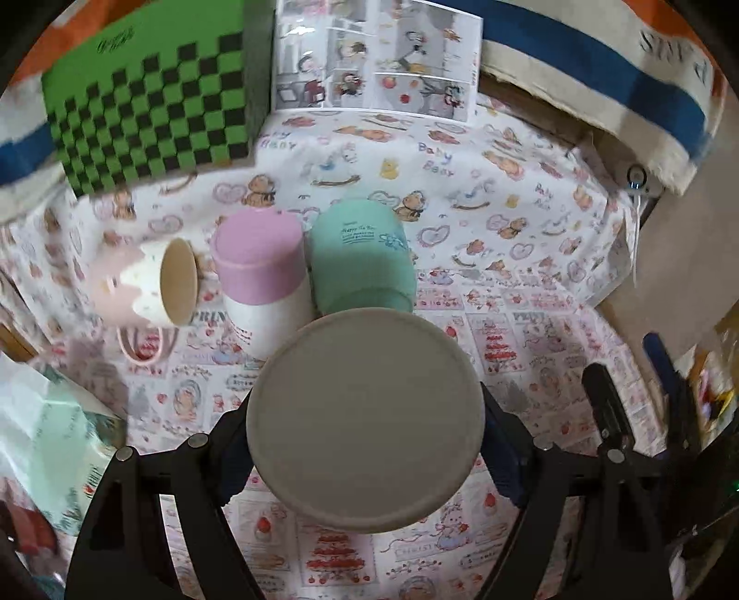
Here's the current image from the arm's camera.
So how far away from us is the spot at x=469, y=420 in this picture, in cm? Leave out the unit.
8.0

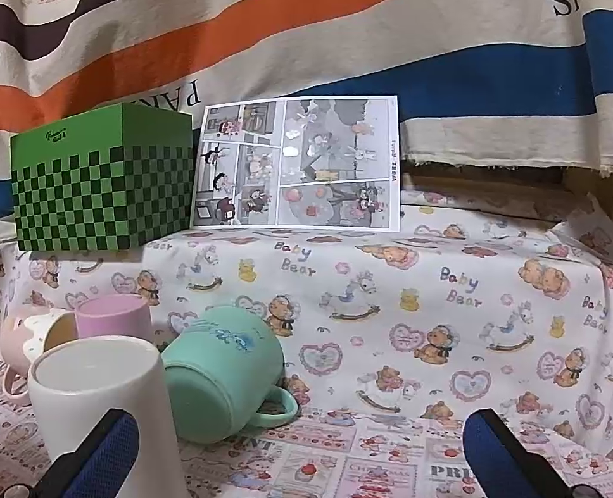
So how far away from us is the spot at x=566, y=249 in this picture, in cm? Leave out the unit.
29.6

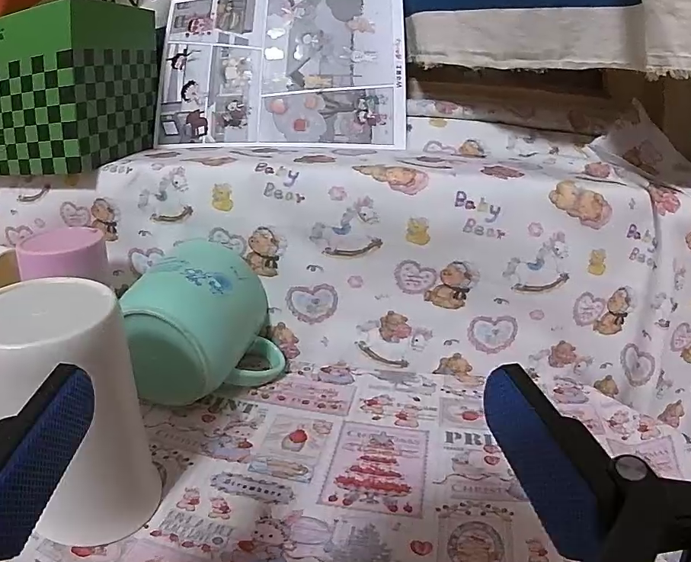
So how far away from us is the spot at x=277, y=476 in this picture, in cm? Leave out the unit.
24.0

